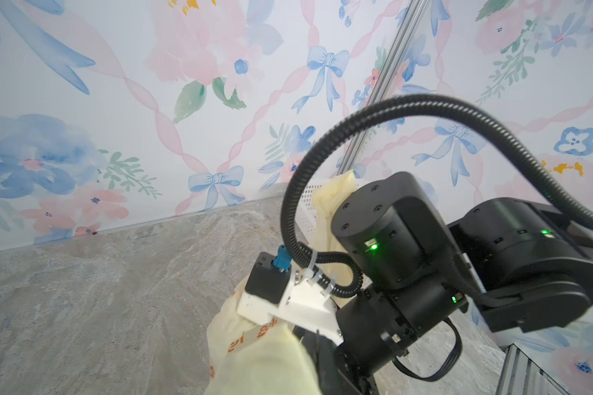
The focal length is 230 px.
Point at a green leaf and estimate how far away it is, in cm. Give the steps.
Position in the image: (191, 99)
Opposite edges: (182, 119), (199, 82)
Apparent size = sqrt((199 - 182)**2 + (119 - 82)**2) = 41 px
Real size ~ 7.8 cm
Depth = focal length * real size / apparent size = 230 * 7.8 / 41 = 43.8 cm
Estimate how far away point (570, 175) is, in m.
0.518
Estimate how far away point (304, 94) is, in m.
0.625
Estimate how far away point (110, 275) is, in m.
0.420
